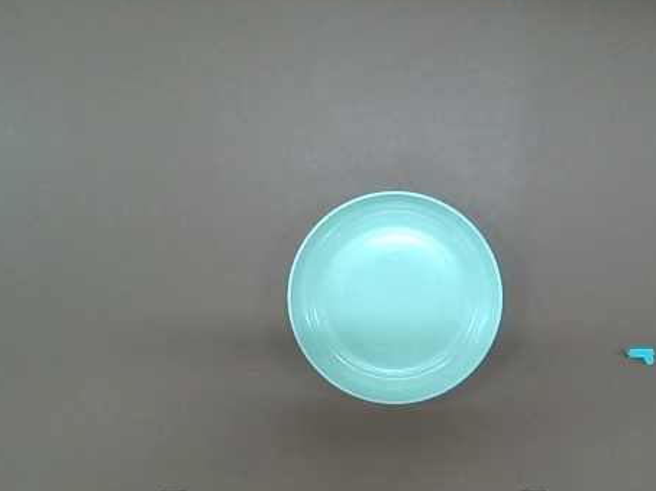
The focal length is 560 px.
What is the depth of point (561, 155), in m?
0.527
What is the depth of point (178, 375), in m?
0.554
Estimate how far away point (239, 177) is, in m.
0.531
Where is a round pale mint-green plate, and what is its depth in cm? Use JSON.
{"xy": [394, 293], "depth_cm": 53.7}
